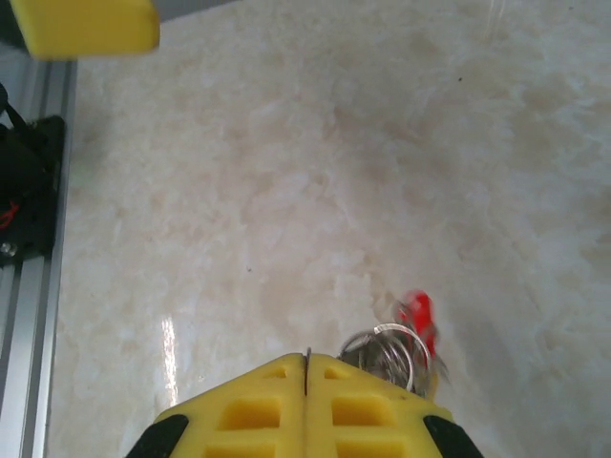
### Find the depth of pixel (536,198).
32.4 cm

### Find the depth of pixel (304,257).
32.6 cm

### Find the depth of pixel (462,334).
27.7 cm

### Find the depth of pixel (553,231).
30.7 cm

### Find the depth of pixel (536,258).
29.8 cm

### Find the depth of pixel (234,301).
31.4 cm

